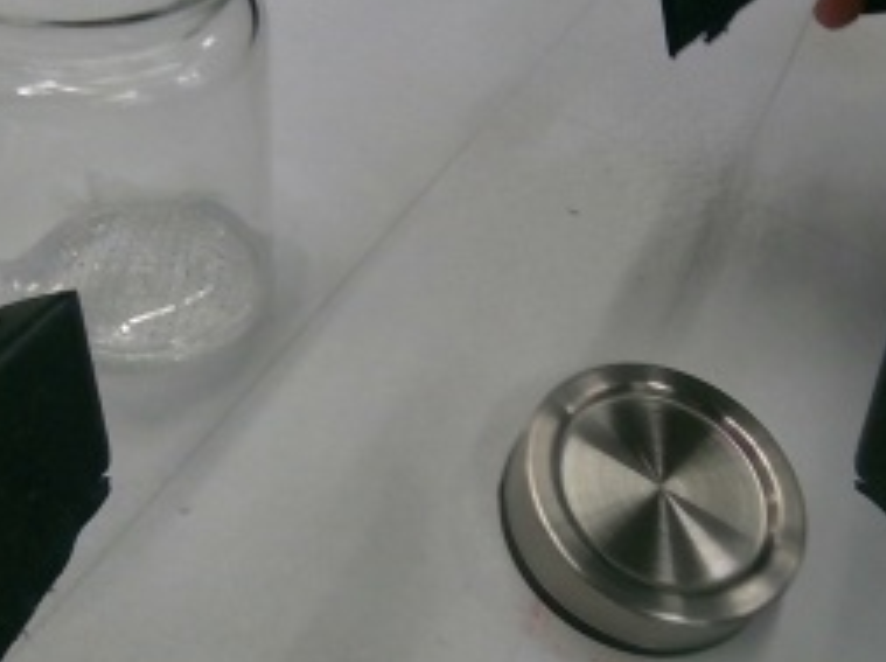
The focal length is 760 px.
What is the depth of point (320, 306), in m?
0.22
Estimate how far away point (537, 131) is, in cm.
29.0
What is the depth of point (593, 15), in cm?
35.1
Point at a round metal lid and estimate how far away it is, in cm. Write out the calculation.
Position in the image: (653, 506)
Edges: (543, 401), (754, 612)
Size in pixels = √((754 - 543)² + (612 - 401)²) = 298 px
Actual size ≈ 6.8 cm
Depth = focal length · actual size / size in pixels = 760 · 6.8 / 298 = 17.3 cm
